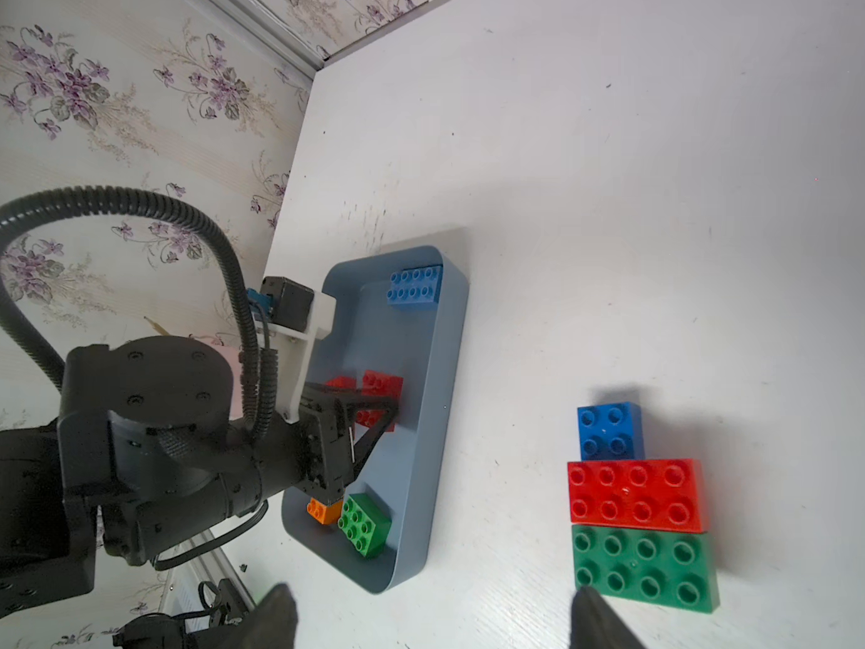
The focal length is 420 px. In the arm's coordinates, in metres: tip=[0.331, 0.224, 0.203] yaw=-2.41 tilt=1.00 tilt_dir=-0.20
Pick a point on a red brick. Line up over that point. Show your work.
Red brick: pixel (634, 494)
Where the gripper would land: (647, 550)
Offset right in the image ≈ -0.003 m
Offset up in the image ≈ 0.025 m
Image right, in the arm's axes = (cos(yaw), sin(yaw)) = (cos(-2.41), sin(-2.41)) = (-0.744, -0.668)
Image up, in the arm's axes = (-sin(yaw), cos(yaw)) = (0.668, -0.744)
Move = offset right × image right + offset up × image up = -0.003 × (-0.744, -0.668) + 0.025 × (0.668, -0.744) = (0.019, -0.017) m
Goal = tip + move = (0.331, 0.224) + (0.019, -0.017) = (0.350, 0.207) m
Distance to move = √(0.019² + (-0.017)²) = 0.025 m
Lined up before the move (within 0.02 m)? 0.025 ≥ 0.02, so no
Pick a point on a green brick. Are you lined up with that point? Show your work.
Green brick: pixel (647, 566)
Where the gripper would land: (647, 550)
Offset right in the image ≈ -0.001 m
Offset up in the image ≈ -0.007 m
Image right, in the arm's axes = (cos(yaw), sin(yaw)) = (cos(-2.41), sin(-2.41)) = (-0.744, -0.668)
Image up, in the arm's axes = (-sin(yaw), cos(yaw)) = (0.668, -0.744)
Move = offset right × image right + offset up × image up = -0.001 × (-0.744, -0.668) + (-0.007) × (0.668, -0.744) = (-0.004, 0.006) m
Goal = tip + move = (0.331, 0.224) + (-0.004, 0.006) = (0.327, 0.230) m
Distance to move = √((-0.004)² + 0.006²) = 0.007 m
Lined up (within 0.02 m)? 0.007 < 0.02, so yes
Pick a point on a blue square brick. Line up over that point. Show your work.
Blue square brick: pixel (609, 429)
Where the gripper would land: (647, 550)
Offset right in the image ≈ -0.018 m
Offset up in the image ≈ 0.059 m
Image right, in the arm's axes = (cos(yaw), sin(yaw)) = (cos(-2.41), sin(-2.41)) = (-0.744, -0.668)
Image up, in the arm's axes = (-sin(yaw), cos(yaw)) = (0.668, -0.744)
Move = offset right × image right + offset up × image up = -0.018 × (-0.744, -0.668) + 0.059 × (0.668, -0.744) = (0.053, -0.032) m
Goal = tip + move = (0.331, 0.224) + (0.053, -0.032) = (0.384, 0.192) m
Distance to move = √(0.053² + (-0.032)²) = 0.062 m
Lined up before the move (within 0.02 m)? 0.062 ≥ 0.02, so no
